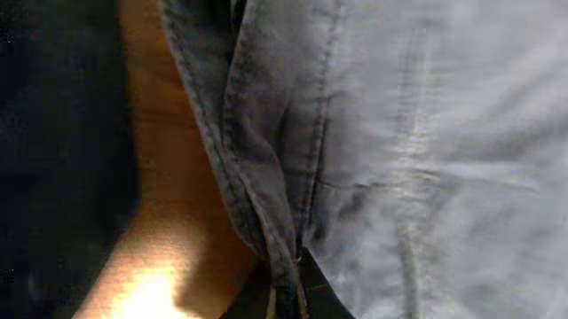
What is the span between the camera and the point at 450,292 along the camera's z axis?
0.552 feet

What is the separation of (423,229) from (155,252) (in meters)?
0.137

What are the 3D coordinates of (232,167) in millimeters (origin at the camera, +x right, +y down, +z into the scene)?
(-19, 3, 104)

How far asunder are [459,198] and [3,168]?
0.204 m

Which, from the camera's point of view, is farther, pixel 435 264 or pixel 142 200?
pixel 435 264

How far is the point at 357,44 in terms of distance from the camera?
0.133 meters

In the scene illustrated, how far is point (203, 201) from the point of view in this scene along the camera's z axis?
0.110m

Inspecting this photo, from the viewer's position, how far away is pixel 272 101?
11.5 centimetres

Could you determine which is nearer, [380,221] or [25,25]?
[25,25]

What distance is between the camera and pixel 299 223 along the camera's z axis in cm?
12.3

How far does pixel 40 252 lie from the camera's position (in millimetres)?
84

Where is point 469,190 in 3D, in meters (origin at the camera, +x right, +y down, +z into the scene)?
(0.110, 0.019, 0.172)

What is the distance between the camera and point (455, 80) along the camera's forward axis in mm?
166

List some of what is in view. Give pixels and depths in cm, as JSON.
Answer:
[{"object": "blue garment", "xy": [426, 151], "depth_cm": 15.8}]

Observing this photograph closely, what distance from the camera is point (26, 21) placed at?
7.9 cm

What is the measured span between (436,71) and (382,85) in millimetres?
44

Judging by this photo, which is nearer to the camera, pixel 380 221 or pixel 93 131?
pixel 93 131

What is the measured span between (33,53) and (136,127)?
0.032 metres
